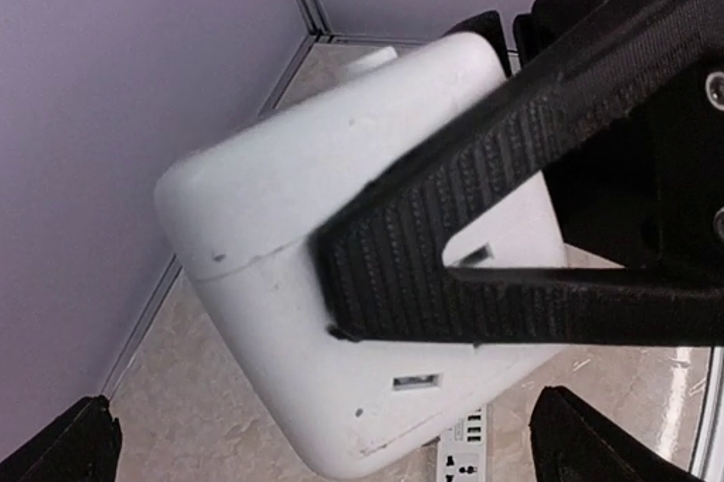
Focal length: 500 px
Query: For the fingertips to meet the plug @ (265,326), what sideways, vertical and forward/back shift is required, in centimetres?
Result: left 0.8 cm, up 4.3 cm and back 1.5 cm
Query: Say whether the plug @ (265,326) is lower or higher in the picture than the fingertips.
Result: higher
